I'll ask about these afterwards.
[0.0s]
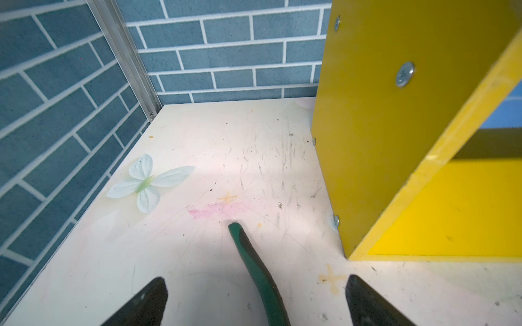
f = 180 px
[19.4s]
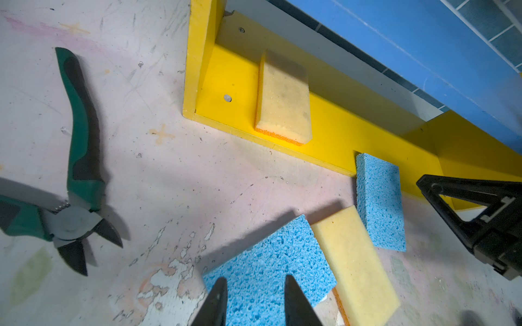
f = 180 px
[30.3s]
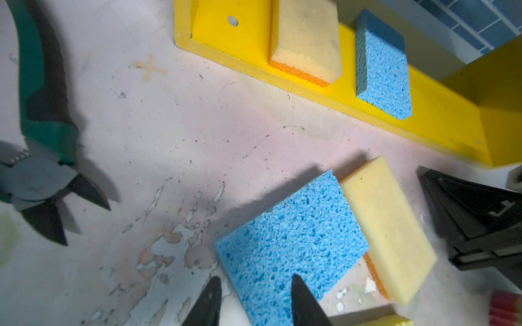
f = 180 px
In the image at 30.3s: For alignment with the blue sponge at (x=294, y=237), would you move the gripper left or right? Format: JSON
{"answer": "right"}
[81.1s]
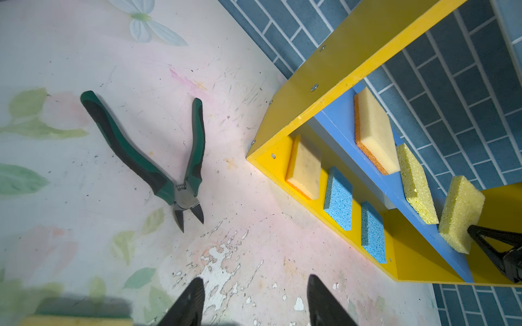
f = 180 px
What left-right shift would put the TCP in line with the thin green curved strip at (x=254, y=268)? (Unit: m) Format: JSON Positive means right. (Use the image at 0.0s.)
{"right_m": 0.002}
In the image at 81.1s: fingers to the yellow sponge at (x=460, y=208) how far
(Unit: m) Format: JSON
{"answer_m": 0.431}
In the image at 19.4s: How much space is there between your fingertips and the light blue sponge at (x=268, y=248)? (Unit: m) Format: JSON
{"answer_m": 0.088}
